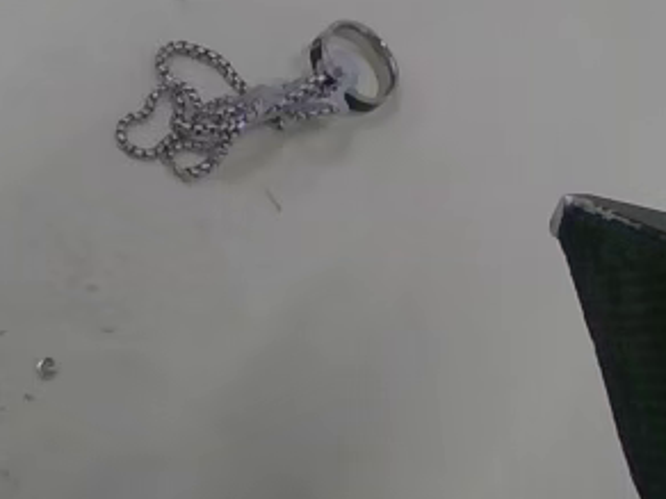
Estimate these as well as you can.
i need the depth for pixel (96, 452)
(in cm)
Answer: Along the camera's viewing axis, pixel (96, 452) is 14.3 cm out.
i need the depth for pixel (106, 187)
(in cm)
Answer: Along the camera's viewing axis, pixel (106, 187) is 16.4 cm out.
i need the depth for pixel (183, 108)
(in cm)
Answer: Along the camera's viewing axis, pixel (183, 108) is 17.6 cm out.
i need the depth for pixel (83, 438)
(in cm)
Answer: Along the camera's viewing axis, pixel (83, 438) is 14.3 cm out.
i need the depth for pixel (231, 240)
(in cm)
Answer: Along the camera's viewing axis, pixel (231, 240) is 16.9 cm out.
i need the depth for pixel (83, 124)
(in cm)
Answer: Along the camera's viewing axis, pixel (83, 124) is 16.7 cm out.
